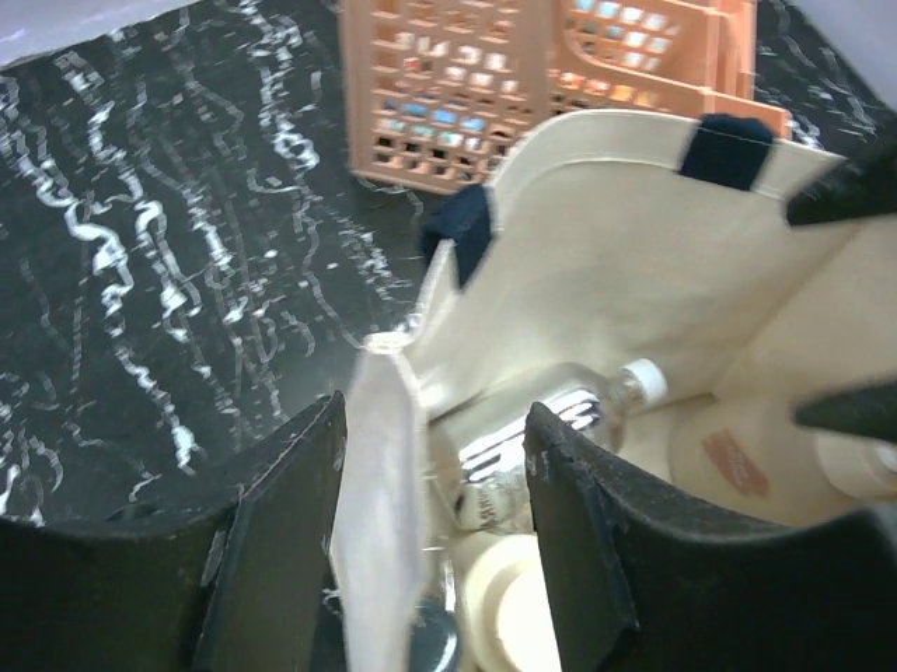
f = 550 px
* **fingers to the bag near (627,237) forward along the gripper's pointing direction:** 17 centimetres
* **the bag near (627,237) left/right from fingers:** right: 11 centimetres
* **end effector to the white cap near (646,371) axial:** 14 centimetres
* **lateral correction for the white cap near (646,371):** right
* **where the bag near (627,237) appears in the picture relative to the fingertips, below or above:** above
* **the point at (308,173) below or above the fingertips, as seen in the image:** above
